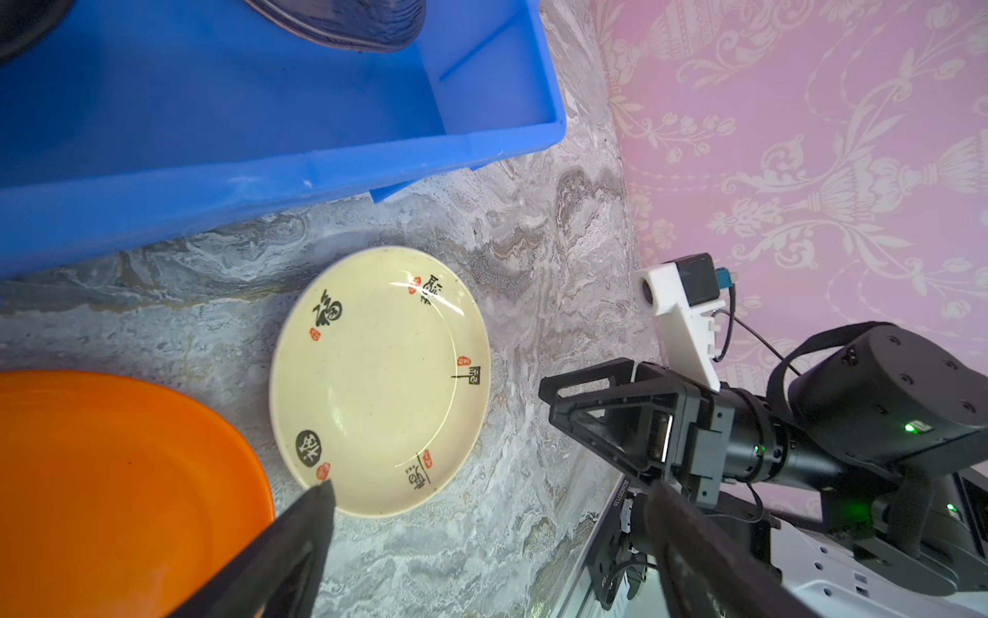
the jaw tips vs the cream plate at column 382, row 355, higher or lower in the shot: Lower
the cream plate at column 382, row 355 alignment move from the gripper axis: Left: 67 millimeters, down: 40 millimeters
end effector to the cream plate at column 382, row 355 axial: 125 millimeters
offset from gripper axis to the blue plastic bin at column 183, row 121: Left: 137 millimeters, up: 86 millimeters
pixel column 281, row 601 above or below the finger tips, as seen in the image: Below
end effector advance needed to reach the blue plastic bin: 115 millimeters
